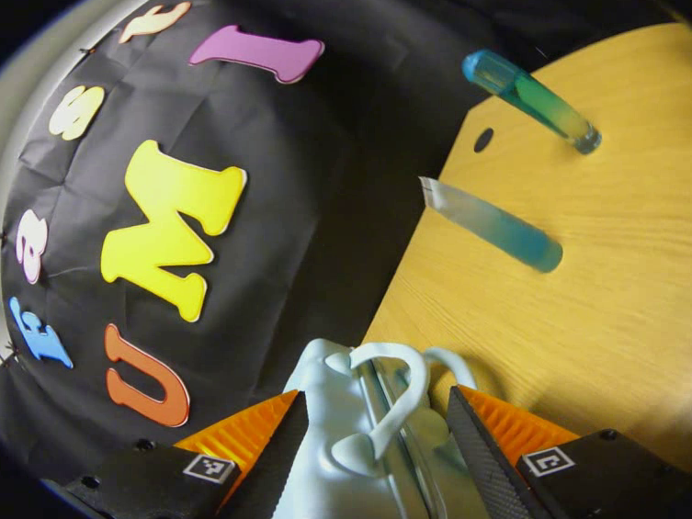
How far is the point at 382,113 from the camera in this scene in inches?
19.44

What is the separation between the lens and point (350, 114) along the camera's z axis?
491mm

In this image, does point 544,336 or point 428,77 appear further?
point 428,77

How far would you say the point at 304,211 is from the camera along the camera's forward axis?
0.52 metres

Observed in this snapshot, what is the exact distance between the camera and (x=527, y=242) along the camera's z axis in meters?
0.18

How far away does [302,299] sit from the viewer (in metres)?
0.54

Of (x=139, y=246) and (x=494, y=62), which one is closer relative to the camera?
(x=494, y=62)

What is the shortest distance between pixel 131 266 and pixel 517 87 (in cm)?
71.8

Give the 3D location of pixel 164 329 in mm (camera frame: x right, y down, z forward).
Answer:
(-402, 166, 534)

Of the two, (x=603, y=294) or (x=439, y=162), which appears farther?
(x=439, y=162)

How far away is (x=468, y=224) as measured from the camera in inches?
6.81

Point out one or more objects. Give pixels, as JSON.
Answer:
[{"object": "small pale suitcase", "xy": [345, 485]}, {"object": "wooden table", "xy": [666, 256]}]

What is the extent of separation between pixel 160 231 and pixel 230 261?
176mm

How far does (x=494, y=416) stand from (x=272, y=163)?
52.8cm

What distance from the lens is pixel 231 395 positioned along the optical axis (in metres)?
0.56

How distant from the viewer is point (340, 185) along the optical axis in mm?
514

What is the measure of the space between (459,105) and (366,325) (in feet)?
1.81

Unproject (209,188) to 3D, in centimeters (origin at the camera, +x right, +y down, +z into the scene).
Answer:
(-26.3, -15.2, 49.8)
